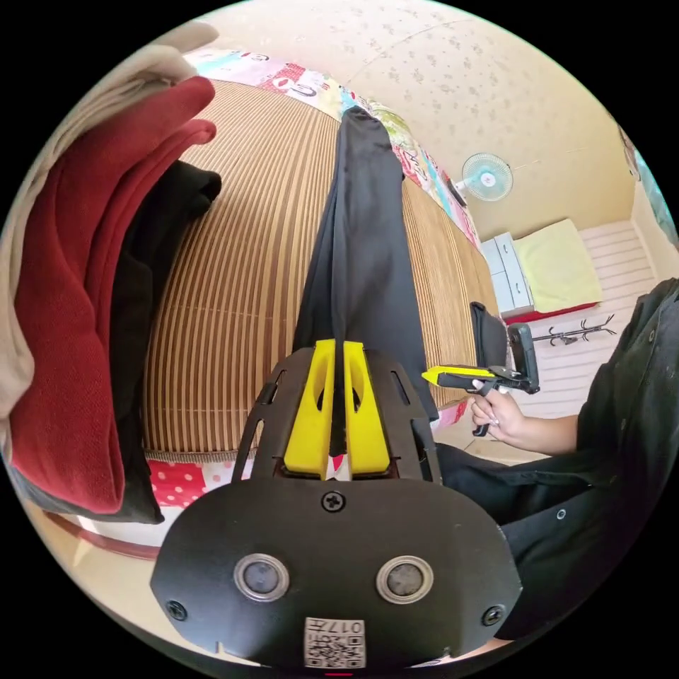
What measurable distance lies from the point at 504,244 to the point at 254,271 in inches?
95.73

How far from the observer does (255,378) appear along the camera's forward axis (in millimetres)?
206

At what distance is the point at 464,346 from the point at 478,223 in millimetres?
1868

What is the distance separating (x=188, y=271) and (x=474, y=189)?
1.58 metres

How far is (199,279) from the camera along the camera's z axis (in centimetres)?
17.9

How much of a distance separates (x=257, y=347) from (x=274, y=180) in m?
0.27

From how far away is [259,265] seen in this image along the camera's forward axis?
0.22m

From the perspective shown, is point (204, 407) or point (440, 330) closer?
point (204, 407)

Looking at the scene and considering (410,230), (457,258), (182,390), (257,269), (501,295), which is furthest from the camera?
(501,295)

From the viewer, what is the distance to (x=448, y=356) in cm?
47.5

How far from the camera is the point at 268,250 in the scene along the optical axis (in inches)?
9.13

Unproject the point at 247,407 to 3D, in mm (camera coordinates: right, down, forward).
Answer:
(-104, 66, 196)

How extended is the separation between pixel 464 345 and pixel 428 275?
0.25 metres

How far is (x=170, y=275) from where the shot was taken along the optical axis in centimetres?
15.8

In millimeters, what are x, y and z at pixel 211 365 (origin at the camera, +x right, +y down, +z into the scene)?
(-137, 19, 180)

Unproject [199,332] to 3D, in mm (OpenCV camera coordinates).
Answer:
(-151, -15, 176)

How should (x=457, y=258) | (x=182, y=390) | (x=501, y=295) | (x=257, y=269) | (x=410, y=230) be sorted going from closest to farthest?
1. (x=182, y=390)
2. (x=257, y=269)
3. (x=410, y=230)
4. (x=457, y=258)
5. (x=501, y=295)

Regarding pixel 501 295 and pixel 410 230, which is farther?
pixel 501 295

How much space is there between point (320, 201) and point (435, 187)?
874 millimetres

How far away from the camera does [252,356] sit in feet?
0.68

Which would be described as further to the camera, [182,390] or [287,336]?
[287,336]

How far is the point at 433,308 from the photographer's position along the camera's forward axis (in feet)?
1.51

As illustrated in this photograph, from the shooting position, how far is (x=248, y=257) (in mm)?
216
